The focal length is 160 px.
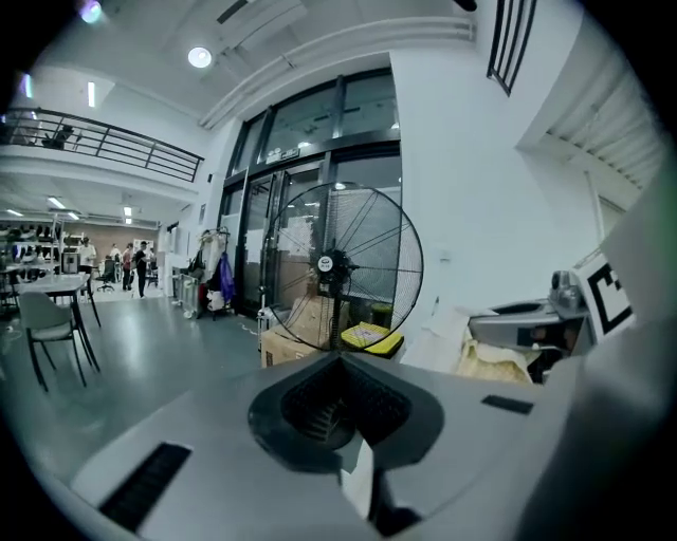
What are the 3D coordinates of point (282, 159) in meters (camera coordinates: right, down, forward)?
(-0.837, -1.786, 2.099)

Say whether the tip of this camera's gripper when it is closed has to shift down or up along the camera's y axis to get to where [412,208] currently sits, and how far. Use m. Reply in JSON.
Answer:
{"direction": "up", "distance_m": 0.612}

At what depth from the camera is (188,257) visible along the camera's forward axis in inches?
121.42

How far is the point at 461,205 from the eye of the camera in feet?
3.52

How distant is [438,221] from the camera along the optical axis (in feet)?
3.81

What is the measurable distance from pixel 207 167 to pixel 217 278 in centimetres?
298.6

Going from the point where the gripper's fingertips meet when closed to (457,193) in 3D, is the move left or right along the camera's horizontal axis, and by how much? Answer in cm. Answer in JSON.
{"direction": "right", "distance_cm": 100.6}

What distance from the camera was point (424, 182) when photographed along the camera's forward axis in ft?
3.88

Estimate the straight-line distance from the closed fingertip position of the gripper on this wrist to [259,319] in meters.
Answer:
1.55

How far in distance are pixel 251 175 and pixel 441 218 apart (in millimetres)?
3063

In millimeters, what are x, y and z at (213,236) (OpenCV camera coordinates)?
(-2125, -651, 2311)

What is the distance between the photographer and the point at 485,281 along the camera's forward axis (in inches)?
40.11

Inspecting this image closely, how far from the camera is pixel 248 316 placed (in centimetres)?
260.0

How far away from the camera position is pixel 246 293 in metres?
2.60

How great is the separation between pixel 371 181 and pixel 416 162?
66.4 cm

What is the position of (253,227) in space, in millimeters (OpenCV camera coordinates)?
(-1429, -792, 2500)

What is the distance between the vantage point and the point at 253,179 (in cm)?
251.1

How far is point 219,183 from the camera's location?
109.29 inches

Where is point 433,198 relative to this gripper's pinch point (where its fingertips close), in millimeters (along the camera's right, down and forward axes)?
(806, -699, 1055)

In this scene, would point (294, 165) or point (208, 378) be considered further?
point (294, 165)

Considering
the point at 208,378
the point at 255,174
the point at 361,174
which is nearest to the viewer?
the point at 208,378

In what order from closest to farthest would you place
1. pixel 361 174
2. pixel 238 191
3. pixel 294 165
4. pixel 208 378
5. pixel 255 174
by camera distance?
1. pixel 208 378
2. pixel 361 174
3. pixel 294 165
4. pixel 255 174
5. pixel 238 191

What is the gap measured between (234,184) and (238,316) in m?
2.66

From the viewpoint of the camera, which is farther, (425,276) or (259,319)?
(259,319)

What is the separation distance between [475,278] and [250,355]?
90.31 inches

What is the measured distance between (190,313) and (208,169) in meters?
3.29

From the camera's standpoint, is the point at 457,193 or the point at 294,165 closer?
the point at 457,193
